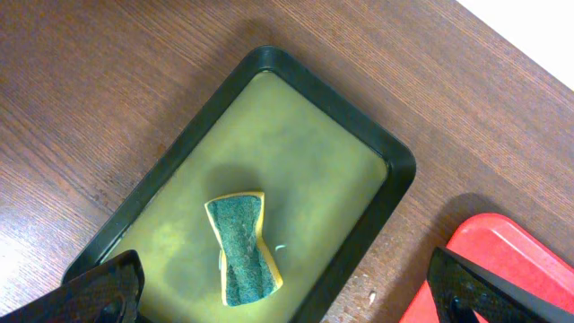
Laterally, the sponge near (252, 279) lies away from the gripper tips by 3.0 cm left.
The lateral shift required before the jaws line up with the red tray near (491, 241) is 22.2 cm right.
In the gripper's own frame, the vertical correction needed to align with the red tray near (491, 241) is 14.4 cm down.
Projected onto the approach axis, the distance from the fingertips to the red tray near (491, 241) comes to 17.5 cm.
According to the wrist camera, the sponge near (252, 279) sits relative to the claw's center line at 12.7 cm down.
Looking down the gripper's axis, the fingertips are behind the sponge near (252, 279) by 10.8 cm.
